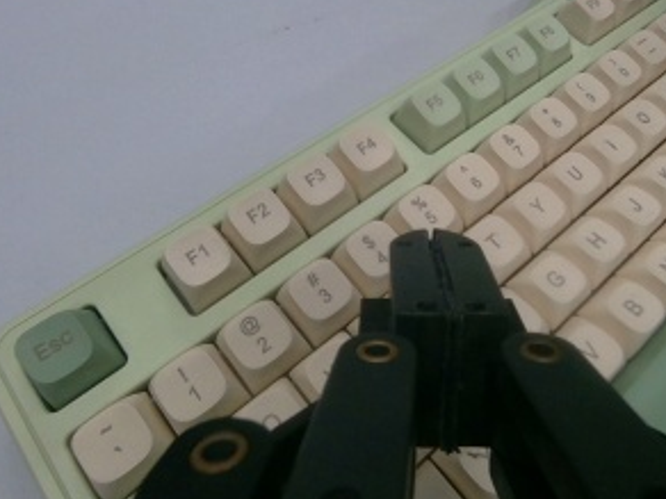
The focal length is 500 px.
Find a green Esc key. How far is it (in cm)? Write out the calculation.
Position in the image: (69, 352)
Edges: (46, 320), (90, 386)
Span in the image = √((90 − 46)² + (386 − 320)²) = 79 px
True span ≈ 1.9 cm
Distance = focal length × true span ÷ span in the image = 500 × 1.9 ÷ 79 = 12.0 cm
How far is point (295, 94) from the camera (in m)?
0.211
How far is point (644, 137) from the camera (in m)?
0.164
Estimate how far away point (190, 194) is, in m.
0.183
